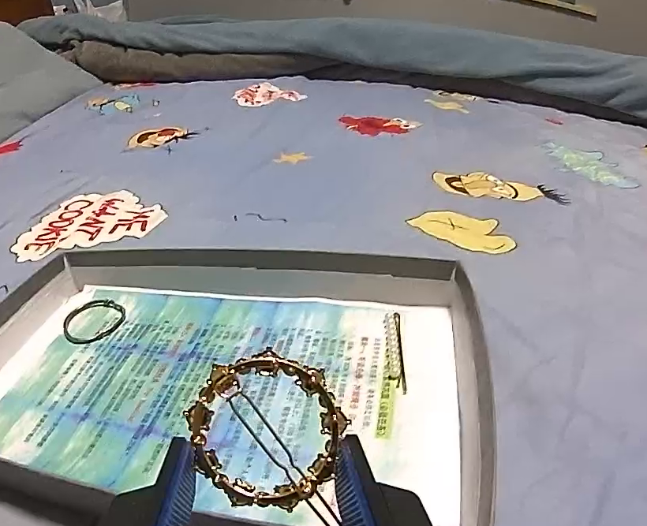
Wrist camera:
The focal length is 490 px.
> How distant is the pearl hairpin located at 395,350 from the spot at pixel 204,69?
Best guess: 105.4 centimetres.
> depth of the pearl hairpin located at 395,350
Estimated at 27.4 centimetres.
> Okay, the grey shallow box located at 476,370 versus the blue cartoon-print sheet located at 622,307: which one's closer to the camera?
The grey shallow box is nearer the lens.
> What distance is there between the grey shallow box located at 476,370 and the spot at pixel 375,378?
That's roughly 5.8 centimetres.
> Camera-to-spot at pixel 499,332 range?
Looks like 29.3 centimetres.
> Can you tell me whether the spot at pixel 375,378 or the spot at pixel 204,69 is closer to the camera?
The spot at pixel 375,378, it seems.
